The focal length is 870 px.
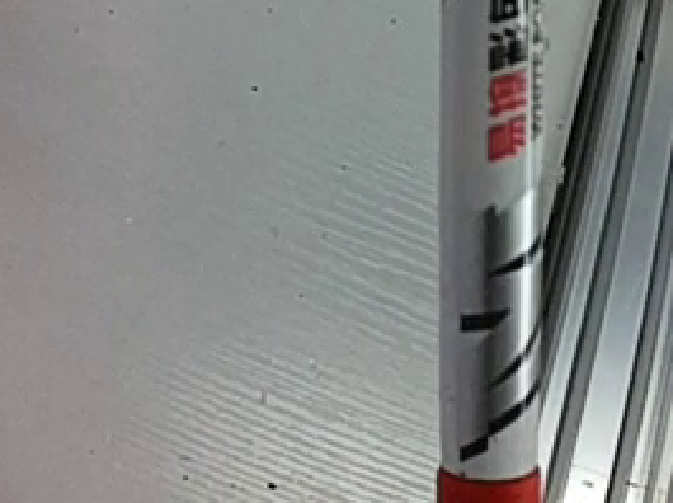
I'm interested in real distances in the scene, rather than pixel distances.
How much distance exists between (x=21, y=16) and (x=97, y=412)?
0.15 metres

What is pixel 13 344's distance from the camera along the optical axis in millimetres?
287

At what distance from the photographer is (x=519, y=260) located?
77mm

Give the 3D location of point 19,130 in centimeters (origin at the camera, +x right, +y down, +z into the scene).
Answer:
(-11.7, -4.0, 30.3)

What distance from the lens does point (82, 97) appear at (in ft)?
1.03

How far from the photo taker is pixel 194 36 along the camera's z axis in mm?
335

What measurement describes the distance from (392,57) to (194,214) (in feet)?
0.37

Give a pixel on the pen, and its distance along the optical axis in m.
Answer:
(491, 11), 0.075 m

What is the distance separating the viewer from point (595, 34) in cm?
41.3

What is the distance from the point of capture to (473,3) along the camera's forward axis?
2.96 inches

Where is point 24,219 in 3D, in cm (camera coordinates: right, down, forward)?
(-11.2, -0.8, 29.7)

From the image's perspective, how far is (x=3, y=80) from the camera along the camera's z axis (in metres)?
0.30

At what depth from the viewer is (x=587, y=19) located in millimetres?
409

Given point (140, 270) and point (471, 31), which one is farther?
point (140, 270)

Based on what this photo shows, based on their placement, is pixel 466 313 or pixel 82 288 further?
pixel 82 288

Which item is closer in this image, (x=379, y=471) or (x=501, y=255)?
(x=501, y=255)

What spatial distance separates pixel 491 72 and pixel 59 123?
26.3 centimetres
